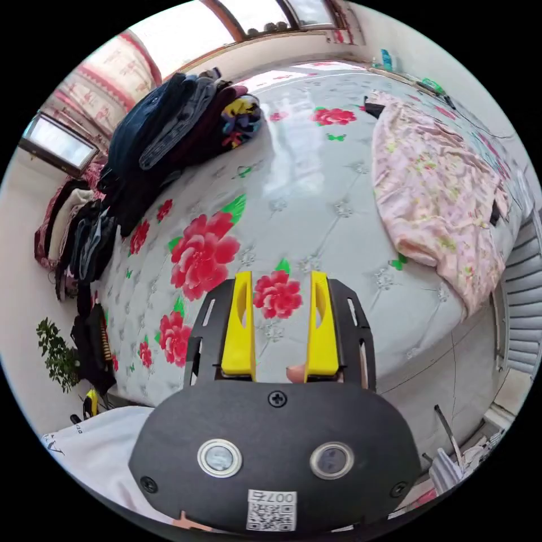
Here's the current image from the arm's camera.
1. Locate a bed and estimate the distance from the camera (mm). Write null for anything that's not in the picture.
(316, 192), 310 mm
